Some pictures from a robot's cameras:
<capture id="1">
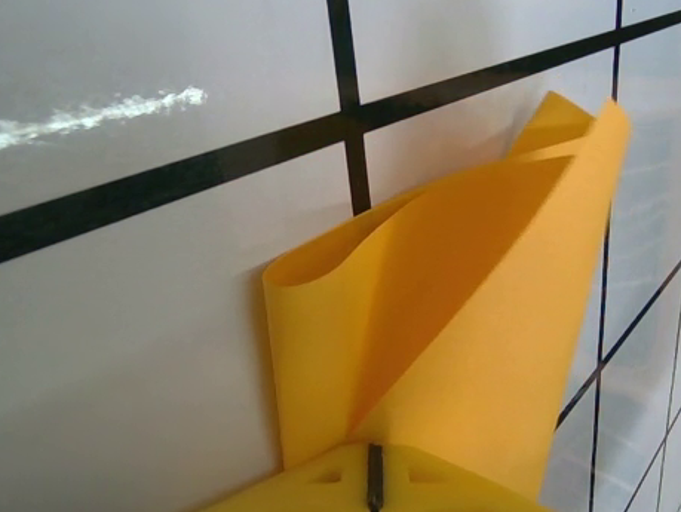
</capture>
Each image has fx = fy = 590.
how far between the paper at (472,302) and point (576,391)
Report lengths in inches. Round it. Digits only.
4

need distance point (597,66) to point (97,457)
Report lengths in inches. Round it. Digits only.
5

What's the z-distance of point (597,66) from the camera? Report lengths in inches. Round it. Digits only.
5

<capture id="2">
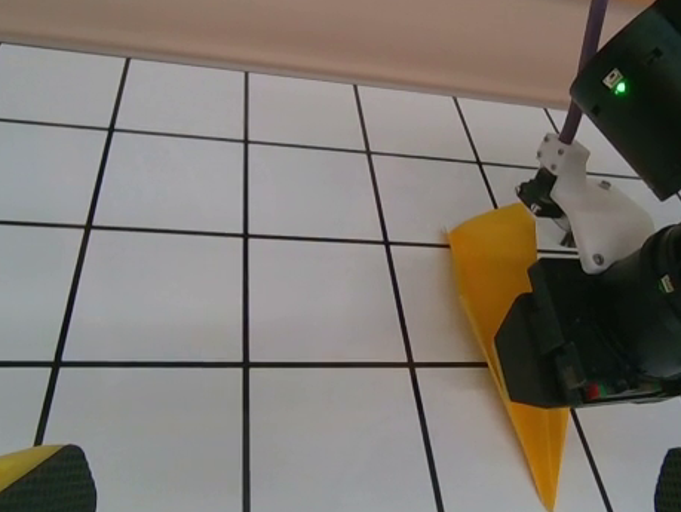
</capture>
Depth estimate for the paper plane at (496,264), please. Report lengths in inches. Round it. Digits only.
16

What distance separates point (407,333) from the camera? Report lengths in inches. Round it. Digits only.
15

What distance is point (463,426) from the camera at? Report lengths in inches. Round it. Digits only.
13

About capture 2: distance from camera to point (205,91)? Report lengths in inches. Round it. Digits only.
20

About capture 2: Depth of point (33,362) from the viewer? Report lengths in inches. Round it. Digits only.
12

